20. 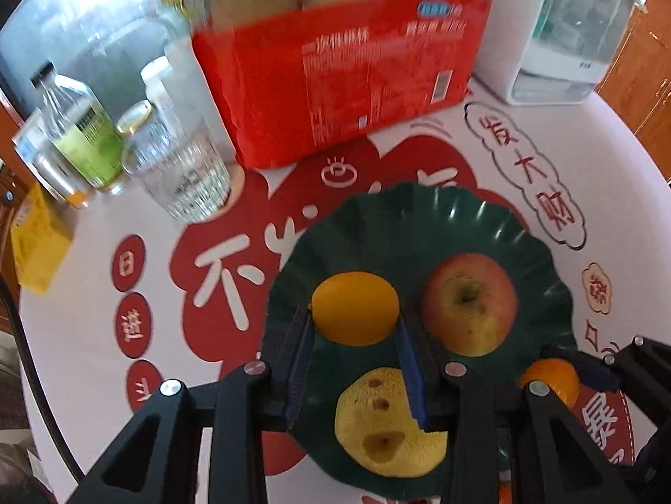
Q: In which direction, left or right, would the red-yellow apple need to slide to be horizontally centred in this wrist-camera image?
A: left
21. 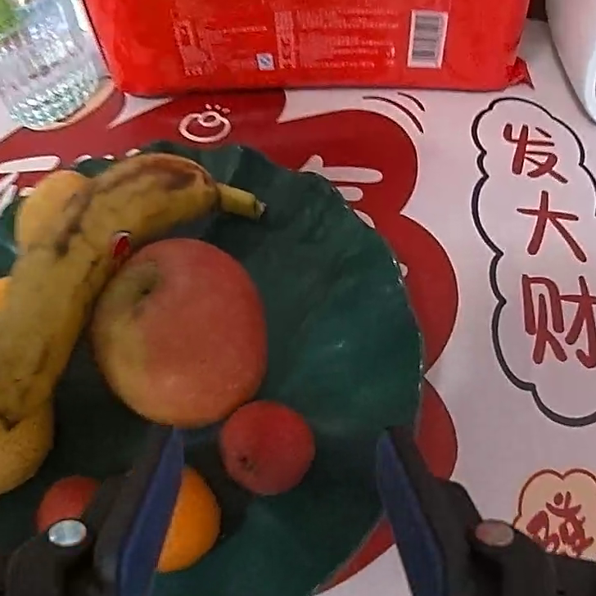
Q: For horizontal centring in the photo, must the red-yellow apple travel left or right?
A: right
